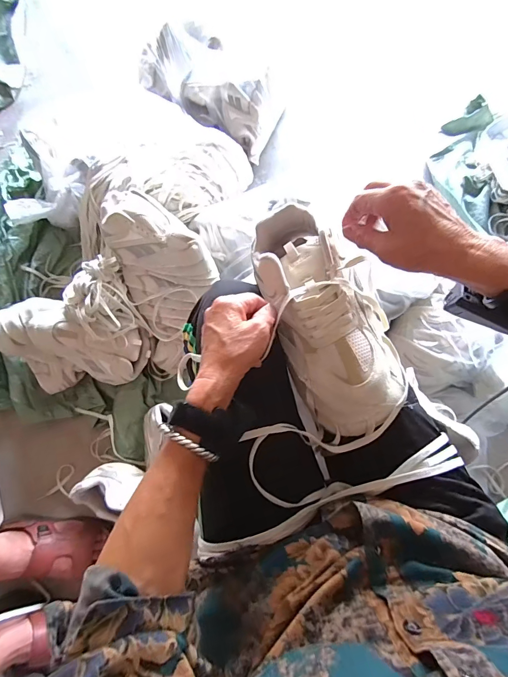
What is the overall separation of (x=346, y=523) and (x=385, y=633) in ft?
0.293

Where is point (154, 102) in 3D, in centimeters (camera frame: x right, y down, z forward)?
(-28.3, -67.2, 102.1)

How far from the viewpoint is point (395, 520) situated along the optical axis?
12.63 inches

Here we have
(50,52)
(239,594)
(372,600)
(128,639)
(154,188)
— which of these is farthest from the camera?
(50,52)

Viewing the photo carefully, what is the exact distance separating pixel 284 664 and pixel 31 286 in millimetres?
1000

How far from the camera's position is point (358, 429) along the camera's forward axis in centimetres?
39.2

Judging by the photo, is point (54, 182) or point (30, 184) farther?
point (30, 184)

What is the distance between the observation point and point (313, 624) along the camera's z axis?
0.917ft

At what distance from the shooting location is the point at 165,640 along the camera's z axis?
22.7cm

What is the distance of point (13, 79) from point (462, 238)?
1579mm

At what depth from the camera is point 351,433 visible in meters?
0.396

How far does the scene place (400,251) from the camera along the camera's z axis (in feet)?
0.988

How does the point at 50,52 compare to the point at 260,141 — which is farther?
the point at 50,52

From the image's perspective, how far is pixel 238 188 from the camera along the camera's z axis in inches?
37.92

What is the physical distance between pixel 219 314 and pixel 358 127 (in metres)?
1.164

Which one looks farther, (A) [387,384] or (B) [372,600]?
(A) [387,384]

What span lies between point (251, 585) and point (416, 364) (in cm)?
56.5

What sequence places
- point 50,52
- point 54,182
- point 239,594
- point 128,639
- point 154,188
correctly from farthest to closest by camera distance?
1. point 50,52
2. point 54,182
3. point 154,188
4. point 239,594
5. point 128,639

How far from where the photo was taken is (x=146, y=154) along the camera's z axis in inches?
33.89

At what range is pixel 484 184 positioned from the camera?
3.045ft

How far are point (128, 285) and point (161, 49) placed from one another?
2.467 feet

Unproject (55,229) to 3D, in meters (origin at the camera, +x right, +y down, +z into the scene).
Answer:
(-0.555, -0.303, 1.001)

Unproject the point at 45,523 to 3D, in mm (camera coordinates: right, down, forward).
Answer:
(-439, 391, 756)
